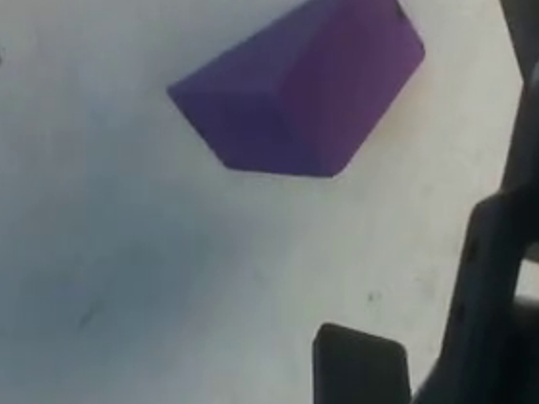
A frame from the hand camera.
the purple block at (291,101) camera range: 0.259 meters
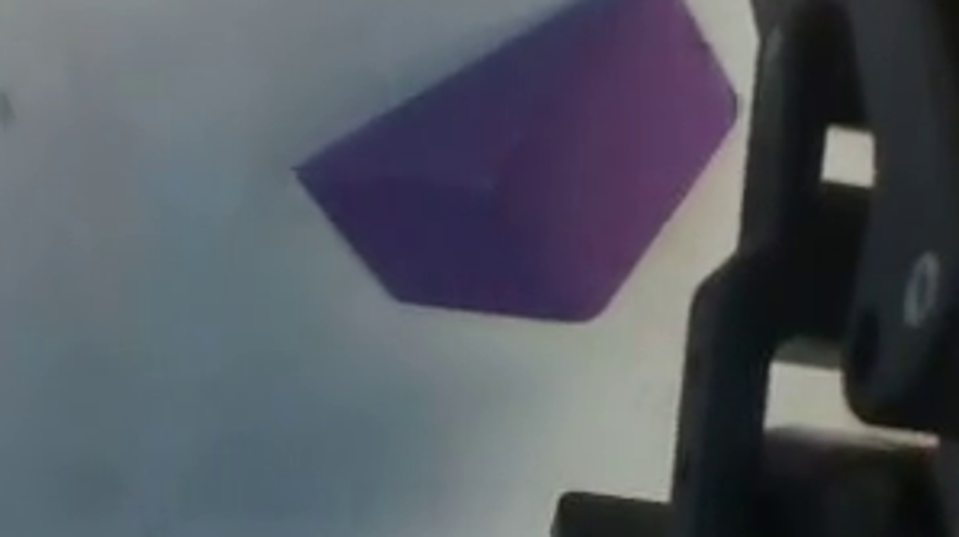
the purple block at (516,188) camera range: 0.249 meters
